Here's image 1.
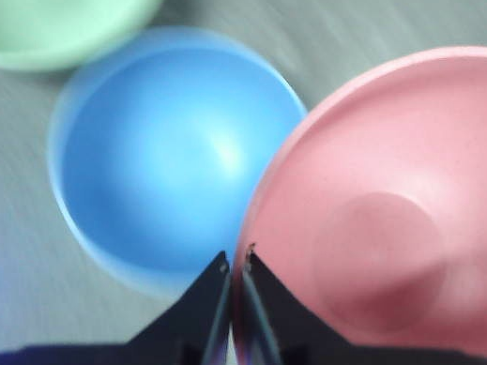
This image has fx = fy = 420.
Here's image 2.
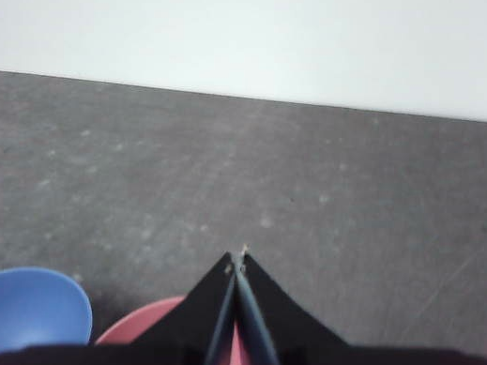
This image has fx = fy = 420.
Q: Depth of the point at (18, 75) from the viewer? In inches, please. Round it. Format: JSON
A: {"result_in": 36}
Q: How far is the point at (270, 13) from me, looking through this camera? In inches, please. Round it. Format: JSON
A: {"result_in": 28}
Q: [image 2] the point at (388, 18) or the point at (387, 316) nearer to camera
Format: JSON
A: {"result": "point at (387, 316)"}
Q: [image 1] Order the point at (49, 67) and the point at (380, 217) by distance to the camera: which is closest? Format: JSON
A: {"result": "point at (380, 217)"}
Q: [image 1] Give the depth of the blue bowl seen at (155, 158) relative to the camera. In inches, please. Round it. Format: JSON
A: {"result_in": 12}
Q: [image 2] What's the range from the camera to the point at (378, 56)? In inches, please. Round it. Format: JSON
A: {"result_in": 28}
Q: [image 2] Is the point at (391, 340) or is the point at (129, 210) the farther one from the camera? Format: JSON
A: {"result": "point at (129, 210)"}
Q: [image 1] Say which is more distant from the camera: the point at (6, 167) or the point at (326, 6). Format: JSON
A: {"result": "point at (326, 6)"}
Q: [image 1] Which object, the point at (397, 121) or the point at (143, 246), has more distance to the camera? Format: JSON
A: {"result": "point at (143, 246)"}
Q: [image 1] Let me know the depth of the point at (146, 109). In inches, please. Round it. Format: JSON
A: {"result_in": 11}
